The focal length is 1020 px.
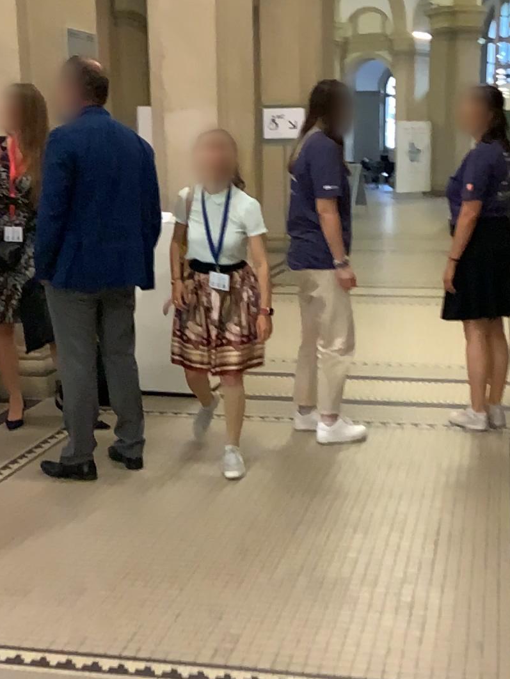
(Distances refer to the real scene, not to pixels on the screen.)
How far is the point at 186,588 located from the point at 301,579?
0.38 m

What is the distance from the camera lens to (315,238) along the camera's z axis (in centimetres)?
475

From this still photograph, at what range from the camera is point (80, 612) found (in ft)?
10.5

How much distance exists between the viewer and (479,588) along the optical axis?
3.30m

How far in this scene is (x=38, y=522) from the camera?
3972mm

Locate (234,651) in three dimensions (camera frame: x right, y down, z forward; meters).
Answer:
(-0.06, 0.89, 2.94)

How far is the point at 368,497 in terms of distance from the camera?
13.7ft

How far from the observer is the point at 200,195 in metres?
4.51

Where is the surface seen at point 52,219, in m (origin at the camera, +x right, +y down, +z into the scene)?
(-0.83, -0.49, 4.24)

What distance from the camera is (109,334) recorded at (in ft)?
14.9

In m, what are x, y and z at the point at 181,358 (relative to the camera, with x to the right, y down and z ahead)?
(-0.33, 0.09, 4.68)

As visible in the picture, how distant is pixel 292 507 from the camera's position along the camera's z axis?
4081mm

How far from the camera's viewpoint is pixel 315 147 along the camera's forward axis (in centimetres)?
467
